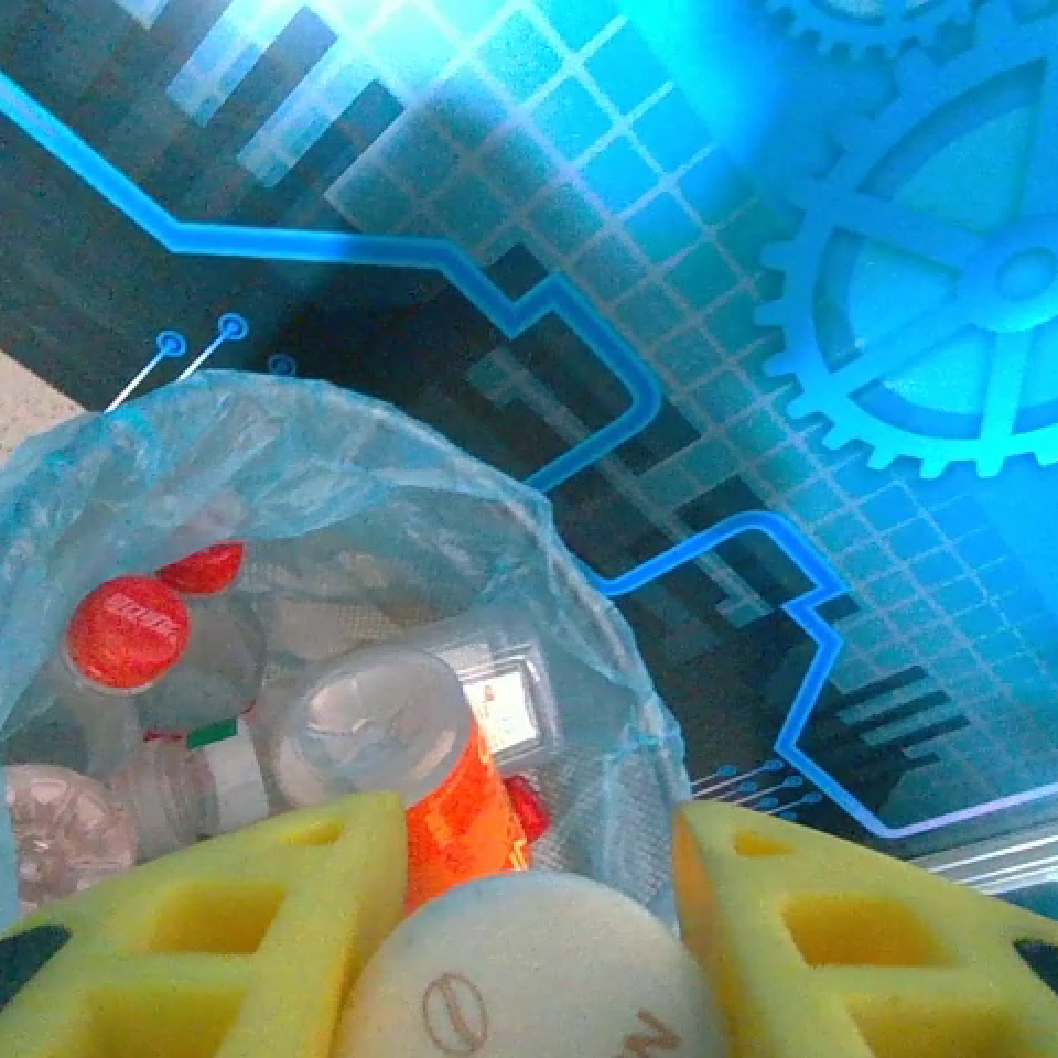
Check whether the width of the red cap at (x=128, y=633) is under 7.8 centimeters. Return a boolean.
true
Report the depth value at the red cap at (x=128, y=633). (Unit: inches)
9.3 inches
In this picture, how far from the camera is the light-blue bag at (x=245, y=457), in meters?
0.259 meters
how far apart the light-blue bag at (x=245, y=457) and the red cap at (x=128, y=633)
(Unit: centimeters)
6.1 centimeters
